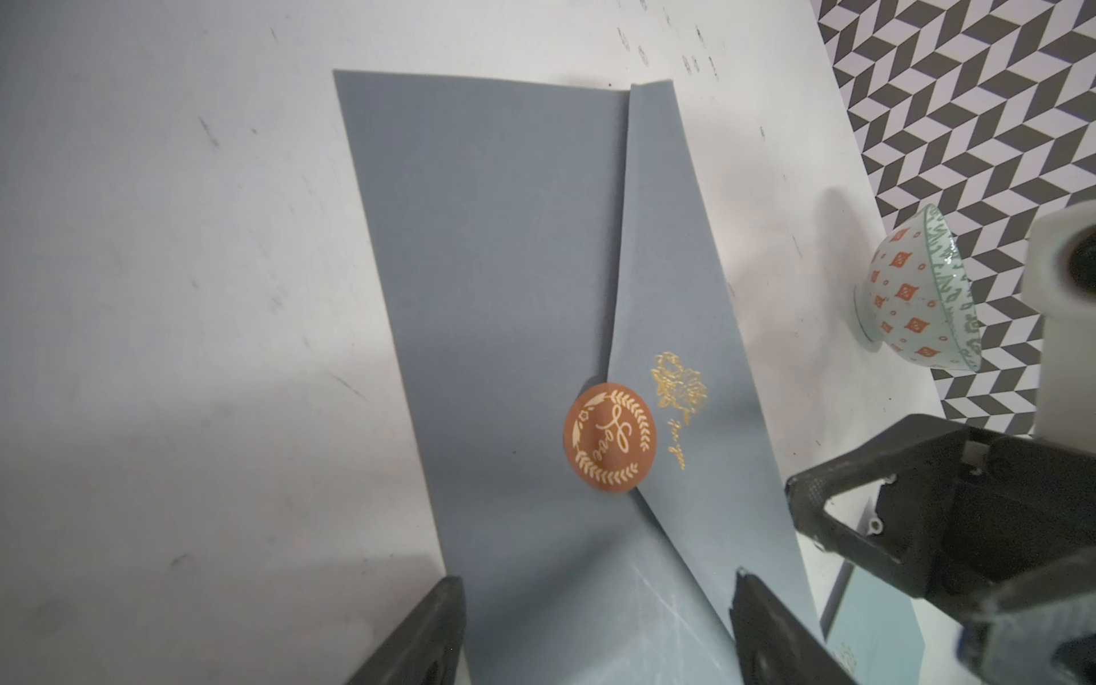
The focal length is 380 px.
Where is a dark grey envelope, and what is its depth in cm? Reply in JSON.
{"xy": [531, 196], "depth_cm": 13.8}
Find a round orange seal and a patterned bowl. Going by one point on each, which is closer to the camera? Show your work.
Round orange seal: at (611, 436), depth ≈ 13.3 cm
Patterned bowl: at (915, 303), depth ≈ 26.3 cm
Comparison: 13.3 < 26.3
Answer: round orange seal
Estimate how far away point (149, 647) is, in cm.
7.1
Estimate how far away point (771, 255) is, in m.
0.245
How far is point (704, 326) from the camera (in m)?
0.162
